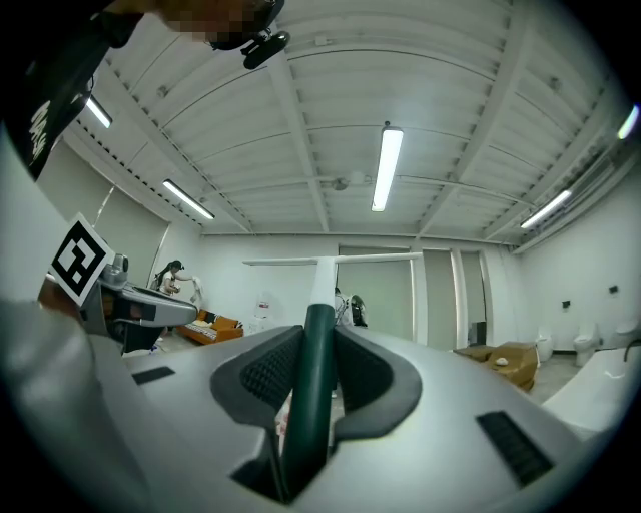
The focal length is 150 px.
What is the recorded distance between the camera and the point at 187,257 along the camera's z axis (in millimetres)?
3382

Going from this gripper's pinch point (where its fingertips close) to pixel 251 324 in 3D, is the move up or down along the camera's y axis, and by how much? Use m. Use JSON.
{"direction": "down", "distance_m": 1.192}

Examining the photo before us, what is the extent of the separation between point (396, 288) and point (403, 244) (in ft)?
3.00

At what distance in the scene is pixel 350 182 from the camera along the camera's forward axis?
5.347 ft

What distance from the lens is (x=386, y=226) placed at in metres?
2.85

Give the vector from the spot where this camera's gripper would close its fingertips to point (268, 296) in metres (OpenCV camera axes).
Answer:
(-0.999, 0.752, 2.628)

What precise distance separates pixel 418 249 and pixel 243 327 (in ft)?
12.96

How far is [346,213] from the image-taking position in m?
2.72

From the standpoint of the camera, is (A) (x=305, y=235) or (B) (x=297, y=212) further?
(A) (x=305, y=235)

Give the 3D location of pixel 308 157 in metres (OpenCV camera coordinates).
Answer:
(-0.138, -1.046, 1.478)

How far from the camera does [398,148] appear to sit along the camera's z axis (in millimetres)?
1110

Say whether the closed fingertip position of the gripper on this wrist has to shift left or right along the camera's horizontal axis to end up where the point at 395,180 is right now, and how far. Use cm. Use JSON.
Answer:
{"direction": "right", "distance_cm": 101.0}

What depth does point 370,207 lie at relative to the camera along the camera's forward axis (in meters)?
2.46

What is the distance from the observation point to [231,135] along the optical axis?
1351mm

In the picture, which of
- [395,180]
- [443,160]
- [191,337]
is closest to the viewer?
[443,160]

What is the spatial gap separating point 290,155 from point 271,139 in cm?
30.1

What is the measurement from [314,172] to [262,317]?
2.51 meters

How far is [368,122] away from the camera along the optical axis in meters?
1.18

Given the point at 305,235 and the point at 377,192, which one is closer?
the point at 377,192

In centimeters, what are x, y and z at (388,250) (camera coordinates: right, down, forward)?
(139.5, -6.1, 302.0)

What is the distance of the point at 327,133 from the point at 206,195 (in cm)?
225.7

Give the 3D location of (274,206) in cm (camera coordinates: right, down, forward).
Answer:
(-88.6, -89.1, 272.2)

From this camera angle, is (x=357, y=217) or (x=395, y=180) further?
(x=357, y=217)

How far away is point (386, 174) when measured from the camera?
1.42 metres

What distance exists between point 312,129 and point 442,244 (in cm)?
323.3

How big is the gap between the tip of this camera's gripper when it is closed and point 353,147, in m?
1.89

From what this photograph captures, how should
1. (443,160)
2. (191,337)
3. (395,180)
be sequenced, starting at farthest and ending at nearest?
(191,337), (395,180), (443,160)
